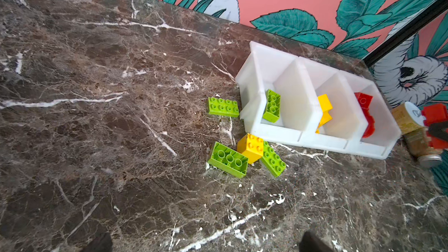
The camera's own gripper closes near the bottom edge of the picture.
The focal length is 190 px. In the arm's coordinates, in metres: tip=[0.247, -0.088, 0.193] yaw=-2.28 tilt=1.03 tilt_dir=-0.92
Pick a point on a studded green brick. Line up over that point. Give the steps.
Studded green brick: at (225, 158)
Going straight down, the gripper lands at: (152, 249)
Offset right in the picture ≈ 0.099 m
Offset up in the picture ≈ 0.122 m
Picture right, in the arm's axes = (cos(yaw), sin(yaw)) = (cos(-2.28), sin(-2.28)) = (-0.651, -0.759)
Picture up, in the arm's axes = (-sin(yaw), cos(yaw)) = (0.759, -0.651)
Move = offset right × picture right + offset up × picture up = 0.099 × (-0.651, -0.759) + 0.122 × (0.759, -0.651) = (0.028, -0.155) m
Target = tip + move = (0.247, -0.088) + (0.028, -0.155) = (0.275, -0.243) m
Length of the move = √(0.028² + (-0.155)²) = 0.158 m
Lined up to begin with (within 0.02 m)? 0.158 ≥ 0.02, so no
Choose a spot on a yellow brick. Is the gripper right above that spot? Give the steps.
Yellow brick: at (328, 108)
Going straight down, the gripper lands at: (152, 249)
Offset right in the picture ≈ 0.316 m
Offset up in the picture ≈ 0.234 m
Picture right, in the arm's axes = (cos(yaw), sin(yaw)) = (cos(-2.28), sin(-2.28)) = (-0.651, -0.759)
Picture up, in the arm's axes = (-sin(yaw), cos(yaw)) = (0.759, -0.651)
Move = offset right × picture right + offset up × picture up = 0.316 × (-0.651, -0.759) + 0.234 × (0.759, -0.651) = (-0.028, -0.392) m
Target = tip + move = (0.247, -0.088) + (-0.028, -0.392) = (0.219, -0.480) m
Length of the move = √((-0.028)² + (-0.392)²) = 0.393 m
Lined up (within 0.02 m)? 0.393 ≥ 0.02, so no
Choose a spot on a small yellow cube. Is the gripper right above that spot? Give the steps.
Small yellow cube: at (250, 145)
Going straight down, the gripper lands at: (152, 249)
Offset right in the picture ≈ 0.134 m
Offset up in the picture ≈ 0.139 m
Picture right, in the arm's axes = (cos(yaw), sin(yaw)) = (cos(-2.28), sin(-2.28)) = (-0.651, -0.759)
Picture up, in the arm's axes = (-sin(yaw), cos(yaw)) = (0.759, -0.651)
Move = offset right × picture right + offset up × picture up = 0.134 × (-0.651, -0.759) + 0.139 × (0.759, -0.651) = (0.018, -0.192) m
Target = tip + move = (0.247, -0.088) + (0.018, -0.192) = (0.265, -0.280) m
Length of the move = √(0.018² + (-0.192)²) = 0.193 m
Lined up (within 0.02 m)? 0.193 ≥ 0.02, so no
